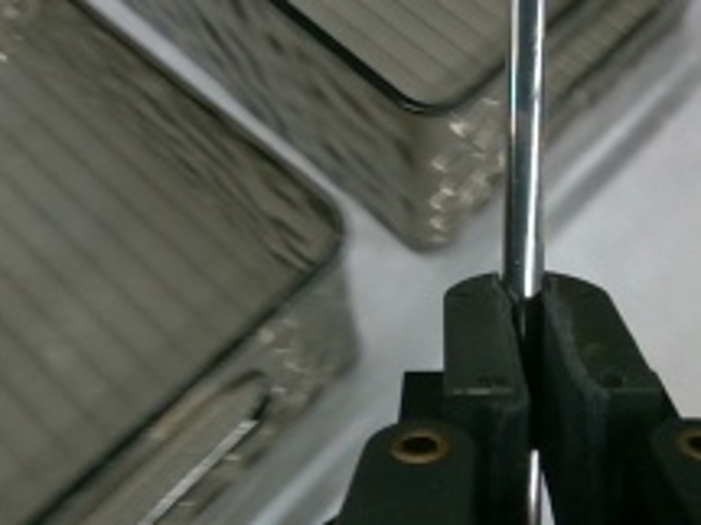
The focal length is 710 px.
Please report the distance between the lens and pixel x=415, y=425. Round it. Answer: The depth is 7 cm.
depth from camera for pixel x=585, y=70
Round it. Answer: Roughly 21 cm from the viewpoint.
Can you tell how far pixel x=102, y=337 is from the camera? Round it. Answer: About 23 cm.
